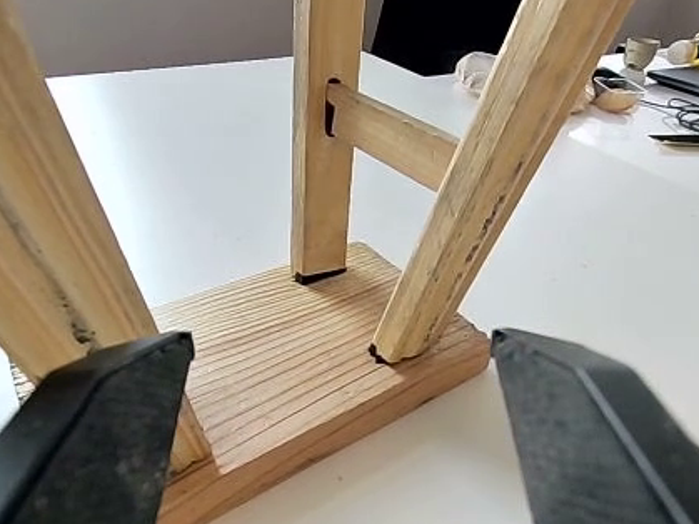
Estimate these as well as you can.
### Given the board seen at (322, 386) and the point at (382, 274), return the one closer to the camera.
The board seen at (322, 386).

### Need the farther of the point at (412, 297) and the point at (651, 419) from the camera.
The point at (412, 297).

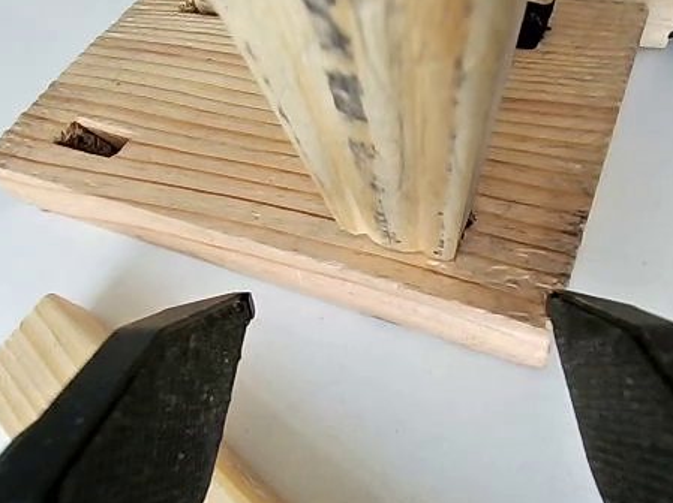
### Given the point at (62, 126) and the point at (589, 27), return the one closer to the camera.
The point at (589, 27).

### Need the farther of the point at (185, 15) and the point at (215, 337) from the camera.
The point at (185, 15).

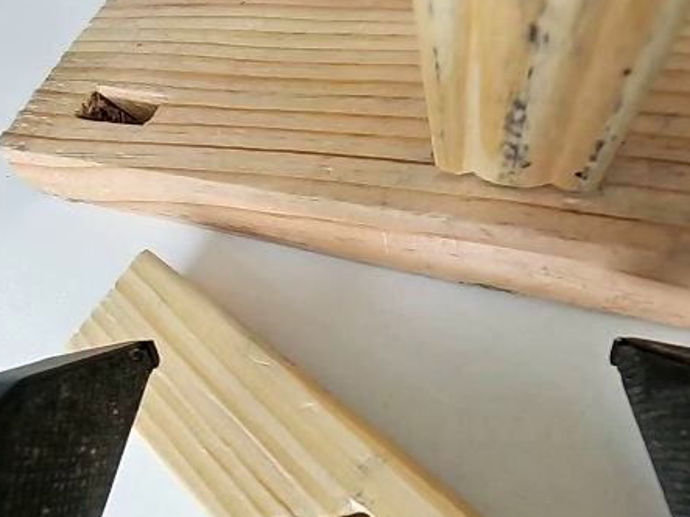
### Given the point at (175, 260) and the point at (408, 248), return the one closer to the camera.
The point at (408, 248).

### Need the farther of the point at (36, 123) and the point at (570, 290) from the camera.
The point at (36, 123).

